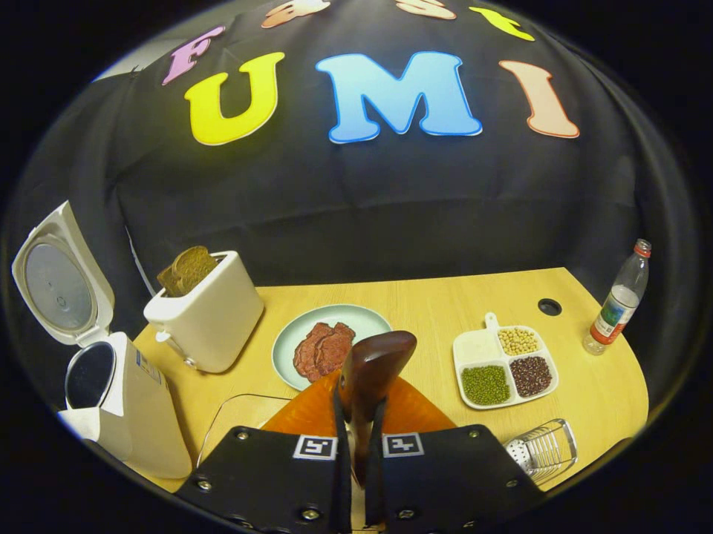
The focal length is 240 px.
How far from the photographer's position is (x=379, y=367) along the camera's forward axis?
87mm

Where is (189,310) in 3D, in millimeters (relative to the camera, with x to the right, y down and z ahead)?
(-262, 76, 302)

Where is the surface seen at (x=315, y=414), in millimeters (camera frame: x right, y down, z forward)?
(-18, 73, 86)

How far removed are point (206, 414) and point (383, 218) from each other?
589 mm

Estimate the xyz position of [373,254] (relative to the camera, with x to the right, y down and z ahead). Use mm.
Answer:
(42, -35, 597)

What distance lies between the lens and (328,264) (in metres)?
0.627

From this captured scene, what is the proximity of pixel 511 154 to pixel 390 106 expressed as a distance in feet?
1.012

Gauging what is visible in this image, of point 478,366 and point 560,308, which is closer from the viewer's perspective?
point 478,366

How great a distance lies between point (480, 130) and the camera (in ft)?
1.342

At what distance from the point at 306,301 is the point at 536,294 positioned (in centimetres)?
52.3

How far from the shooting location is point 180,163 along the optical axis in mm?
492

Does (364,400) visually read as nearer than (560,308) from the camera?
Yes

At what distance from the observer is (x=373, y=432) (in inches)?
2.77

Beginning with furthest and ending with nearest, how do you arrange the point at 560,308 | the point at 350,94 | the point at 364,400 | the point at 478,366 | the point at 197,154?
the point at 197,154
the point at 350,94
the point at 560,308
the point at 478,366
the point at 364,400

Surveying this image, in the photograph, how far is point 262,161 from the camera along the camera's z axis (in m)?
0.505

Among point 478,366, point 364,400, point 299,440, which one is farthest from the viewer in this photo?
point 478,366

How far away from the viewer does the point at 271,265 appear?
2.120 feet

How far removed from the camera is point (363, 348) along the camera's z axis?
0.089m

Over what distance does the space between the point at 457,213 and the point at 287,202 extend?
407 mm

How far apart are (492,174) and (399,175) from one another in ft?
0.731

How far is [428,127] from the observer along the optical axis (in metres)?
0.429

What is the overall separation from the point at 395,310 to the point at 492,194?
38.0 cm

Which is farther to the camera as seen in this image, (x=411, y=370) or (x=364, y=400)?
(x=411, y=370)
